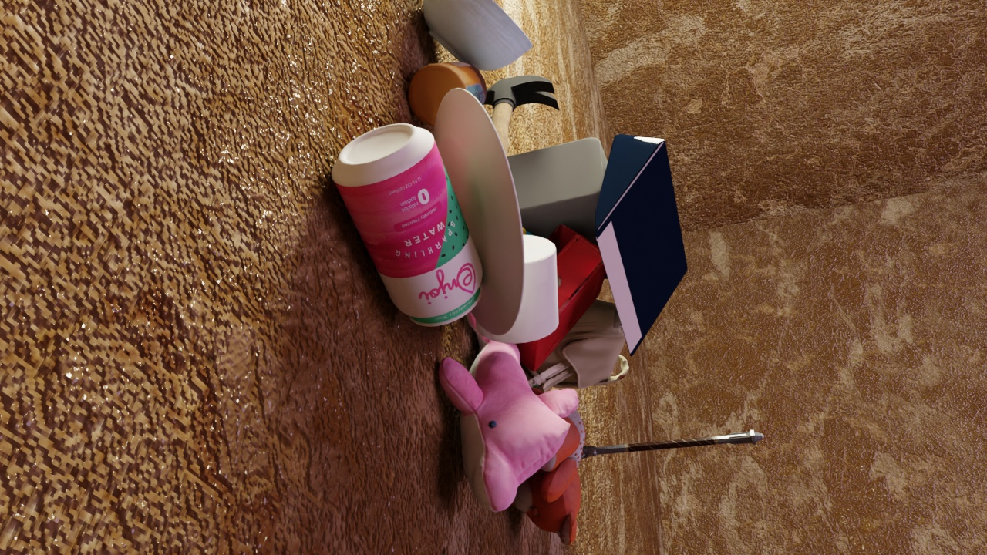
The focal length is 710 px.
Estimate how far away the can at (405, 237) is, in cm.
61.2
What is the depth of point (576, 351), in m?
1.002
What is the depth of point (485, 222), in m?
0.686
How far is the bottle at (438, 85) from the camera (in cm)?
83.4
